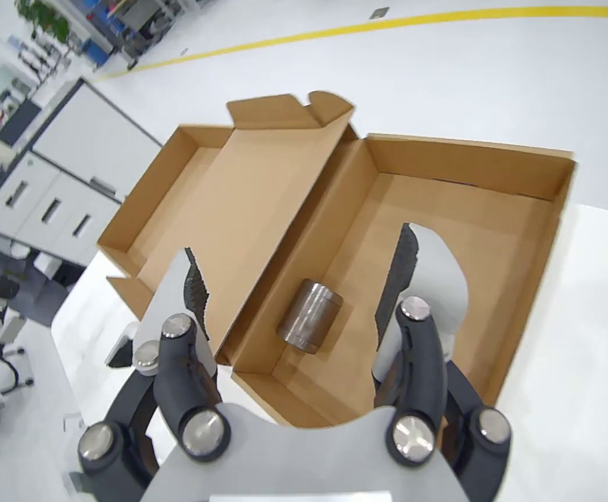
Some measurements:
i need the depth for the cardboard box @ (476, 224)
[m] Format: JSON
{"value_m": 0.286}
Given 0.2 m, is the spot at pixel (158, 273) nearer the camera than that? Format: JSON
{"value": false}
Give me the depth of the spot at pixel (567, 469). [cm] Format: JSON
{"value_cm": 18.3}
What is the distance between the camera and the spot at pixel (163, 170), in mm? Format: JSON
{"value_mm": 623}
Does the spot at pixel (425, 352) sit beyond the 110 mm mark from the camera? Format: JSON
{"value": false}
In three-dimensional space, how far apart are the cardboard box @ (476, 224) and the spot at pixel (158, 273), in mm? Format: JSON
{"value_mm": 429}
